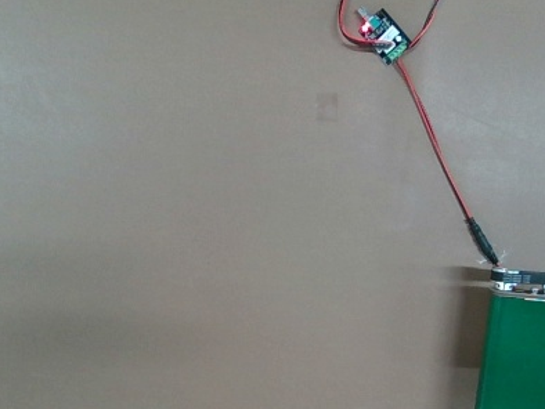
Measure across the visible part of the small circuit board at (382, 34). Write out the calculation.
Actual span: about 6.3 cm
Endpoints: (361, 10), (400, 54)
Apparent span = sqrt((400 - 361)^2 + (54 - 10)^2) = 59 px
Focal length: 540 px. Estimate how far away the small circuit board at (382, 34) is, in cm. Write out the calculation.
Distance from the camera = focal length * actual span / apparent span = 540 * 6.3 / 59 = 57.7 cm
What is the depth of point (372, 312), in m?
0.61
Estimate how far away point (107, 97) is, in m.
0.56
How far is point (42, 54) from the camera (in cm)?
55.5
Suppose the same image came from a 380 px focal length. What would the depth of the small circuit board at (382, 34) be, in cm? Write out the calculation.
Distance from the camera = focal length * actual span / apparent span = 380 * 6.3 / 59 = 40.6 cm
